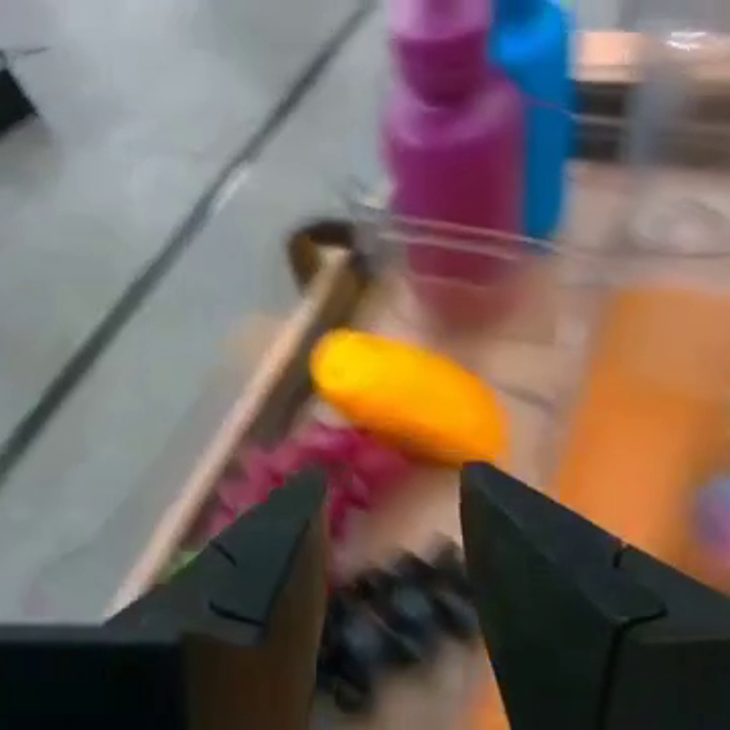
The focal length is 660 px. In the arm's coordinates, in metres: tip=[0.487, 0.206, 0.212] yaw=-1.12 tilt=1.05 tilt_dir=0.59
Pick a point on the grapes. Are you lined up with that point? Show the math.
Grapes: pixel (370, 463)
Spot straight below the gripper: below the picture
Error right in the picture ≈ -0.041 m
Error up in the picture ≈ 0.124 m
Picture right, in the arm's axes = (cos(yaw), sin(yaw)) = (cos(-1.12), sin(-1.12)) = (0.436, -0.900)
Picture up, in the arm's axes = (-sin(yaw), cos(yaw)) = (0.900, 0.436)
Move = error right * picture right + error up * picture up = -0.041 * (0.436, -0.900) + 0.124 * (0.900, 0.436) = (0.094, 0.091) m
Goal = tip + move = (0.487, 0.206) + (0.094, 0.091) = (0.581, 0.297) m
Length of the move = sqrt(0.094^2 + 0.091^2) = 0.131 m
Lined up (within 0.02 m)? 0.131 >= 0.02, so no
